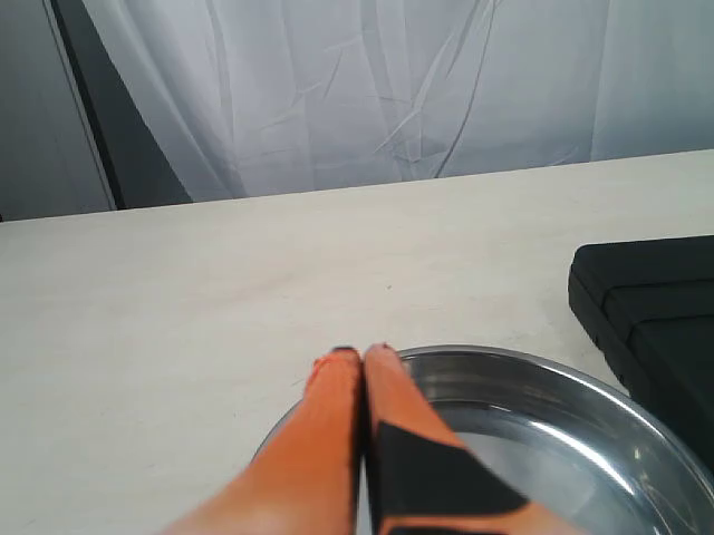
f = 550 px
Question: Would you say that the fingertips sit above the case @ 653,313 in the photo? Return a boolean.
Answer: False.

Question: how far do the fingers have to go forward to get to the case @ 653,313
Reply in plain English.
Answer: The case @ 653,313 lies ahead of the gripper tips, along the gripper axis, by 15.5cm.

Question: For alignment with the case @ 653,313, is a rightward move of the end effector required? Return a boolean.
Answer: true

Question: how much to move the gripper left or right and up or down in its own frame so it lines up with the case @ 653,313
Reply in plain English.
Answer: In the gripper's own frame, pointing the fingers straight at the case @ 653,313 calls for a shift of 15.2cm right and 6.3cm down.

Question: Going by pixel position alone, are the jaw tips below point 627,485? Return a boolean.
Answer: False.

